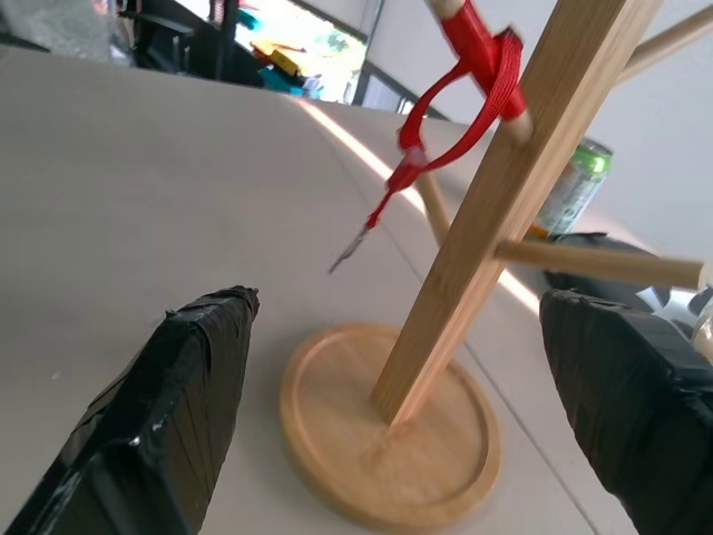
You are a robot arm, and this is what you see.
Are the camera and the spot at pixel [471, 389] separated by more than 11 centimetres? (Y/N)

Y

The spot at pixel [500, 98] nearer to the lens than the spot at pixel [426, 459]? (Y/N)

Y

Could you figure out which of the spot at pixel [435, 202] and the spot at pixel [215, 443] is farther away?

spot at pixel [435, 202]

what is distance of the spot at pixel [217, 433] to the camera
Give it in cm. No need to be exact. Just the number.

8

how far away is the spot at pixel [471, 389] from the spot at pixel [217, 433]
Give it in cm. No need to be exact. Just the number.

21

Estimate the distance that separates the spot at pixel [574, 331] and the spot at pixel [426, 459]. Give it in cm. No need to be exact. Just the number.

15

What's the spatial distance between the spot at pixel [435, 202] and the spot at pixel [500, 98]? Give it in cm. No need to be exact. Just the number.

9

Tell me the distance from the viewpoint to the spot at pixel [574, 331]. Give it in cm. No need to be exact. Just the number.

9

